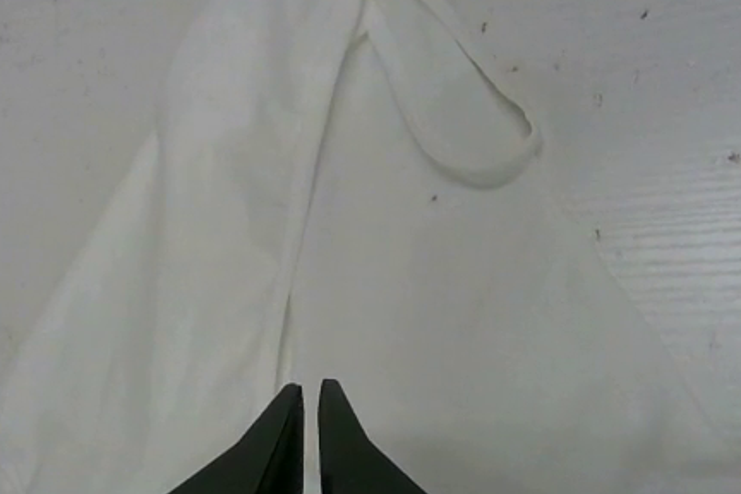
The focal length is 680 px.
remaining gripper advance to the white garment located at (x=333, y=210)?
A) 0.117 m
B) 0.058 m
A
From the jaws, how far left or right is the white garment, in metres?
Right 0.006 m.
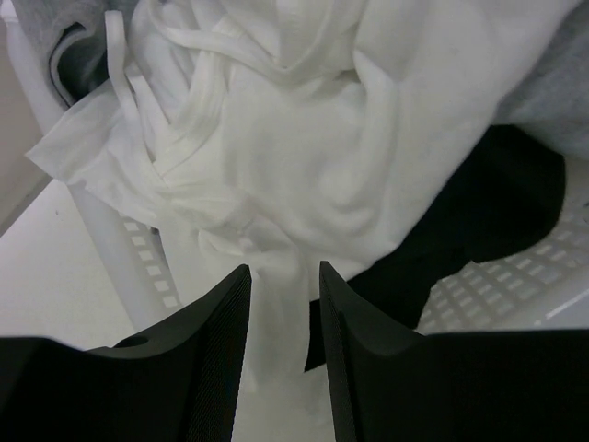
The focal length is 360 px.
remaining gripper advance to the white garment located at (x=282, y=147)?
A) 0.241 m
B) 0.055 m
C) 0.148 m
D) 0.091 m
B
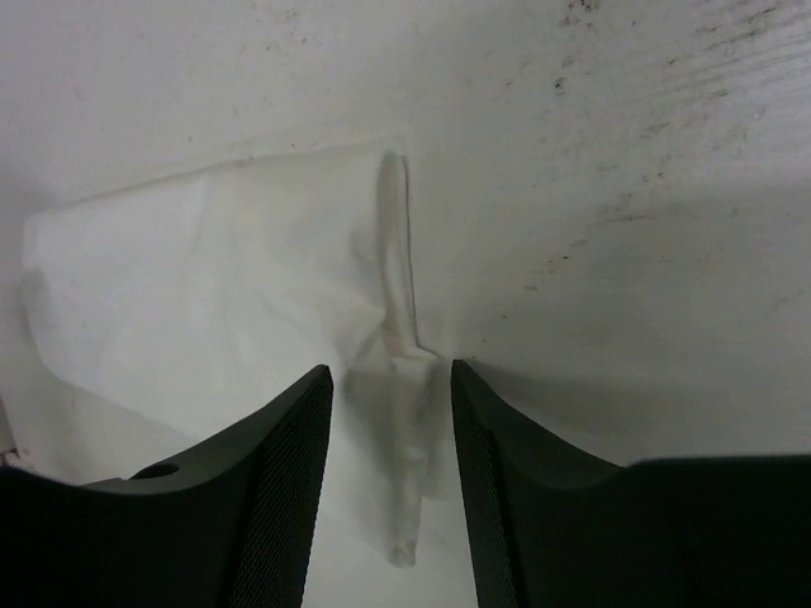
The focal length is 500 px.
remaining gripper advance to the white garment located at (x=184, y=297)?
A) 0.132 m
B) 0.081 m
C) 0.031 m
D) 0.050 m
B
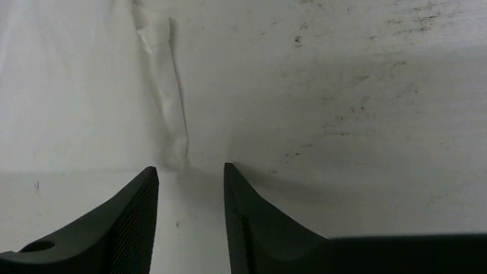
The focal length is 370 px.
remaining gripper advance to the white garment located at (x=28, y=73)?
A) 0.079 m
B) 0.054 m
A
